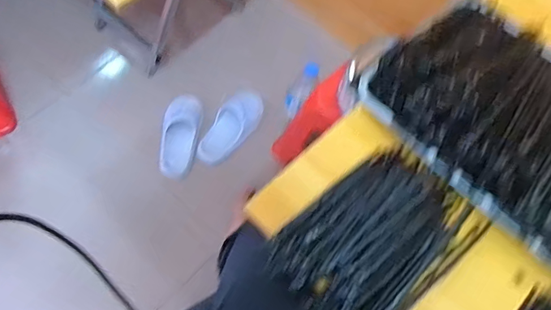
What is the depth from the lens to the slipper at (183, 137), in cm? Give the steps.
Edge pixels: (187, 94), (171, 178)
Real size across the line of sight: about 22.2 cm
Size in pixels = sqrt((187 - 171)^2 + (178 - 94)^2) = 86 px
Focal length: about 410 px
Distance from the camera = focal length * real size / size in pixels = 410 * 22.2 / 86 = 105.8 cm
